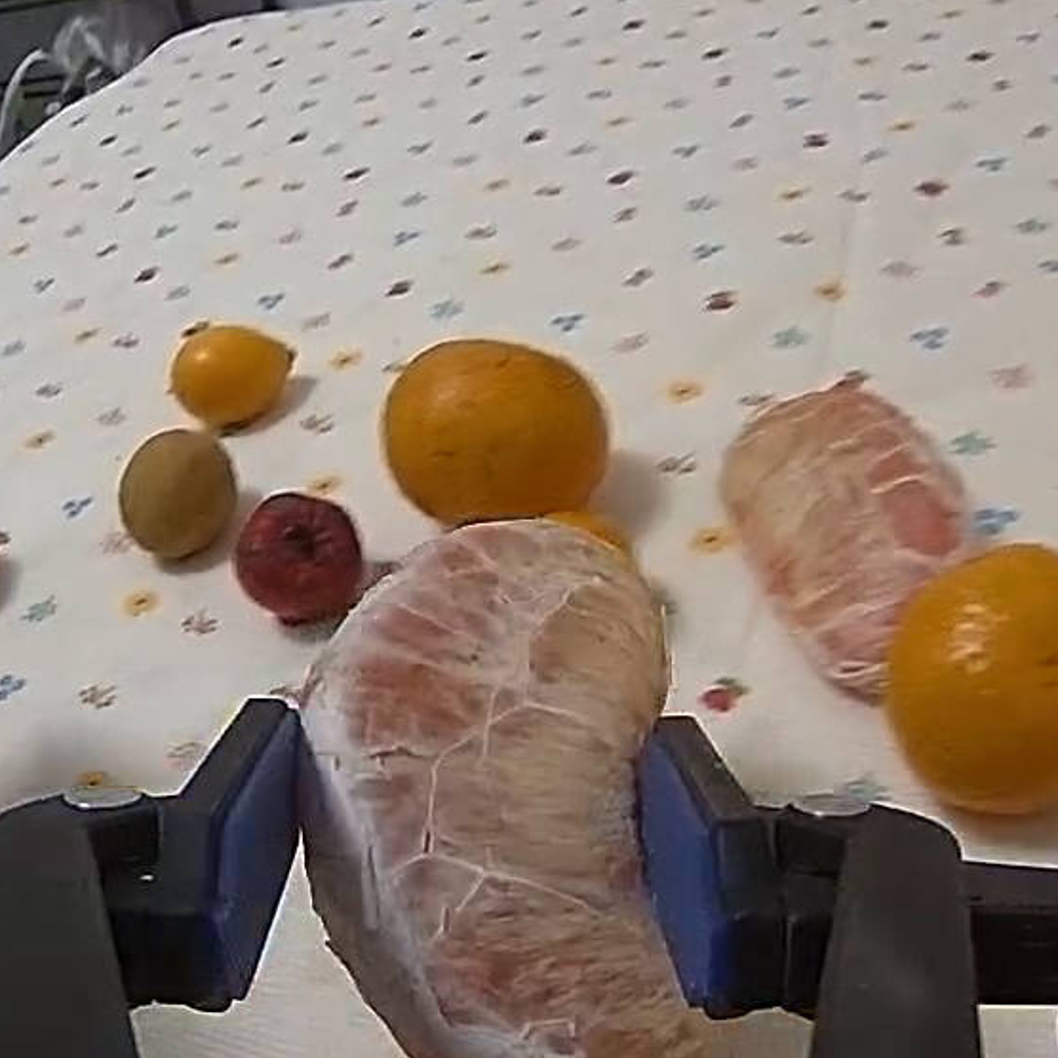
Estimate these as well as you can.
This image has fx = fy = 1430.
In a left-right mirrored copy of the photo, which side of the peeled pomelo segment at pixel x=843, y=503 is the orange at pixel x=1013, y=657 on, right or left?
Left
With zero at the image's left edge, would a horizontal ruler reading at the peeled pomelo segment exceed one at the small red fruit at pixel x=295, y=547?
Yes
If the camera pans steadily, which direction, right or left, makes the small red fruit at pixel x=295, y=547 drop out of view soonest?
Right
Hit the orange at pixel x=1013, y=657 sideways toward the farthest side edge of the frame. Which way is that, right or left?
Left
